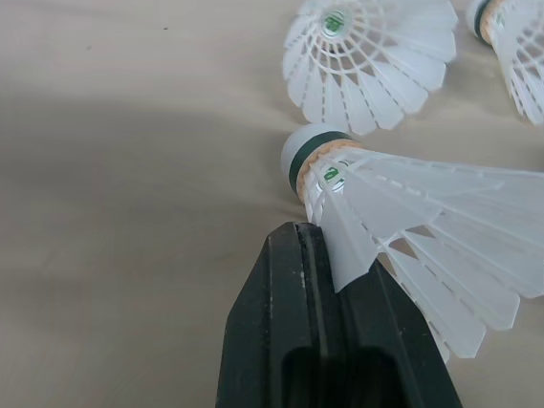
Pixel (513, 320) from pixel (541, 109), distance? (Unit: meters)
0.104 m

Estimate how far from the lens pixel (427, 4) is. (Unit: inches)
6.0 in

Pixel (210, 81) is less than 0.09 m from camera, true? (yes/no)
no

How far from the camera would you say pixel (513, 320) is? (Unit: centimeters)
9.6 cm

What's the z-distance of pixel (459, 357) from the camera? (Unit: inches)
3.8 in

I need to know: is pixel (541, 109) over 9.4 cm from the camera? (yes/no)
yes

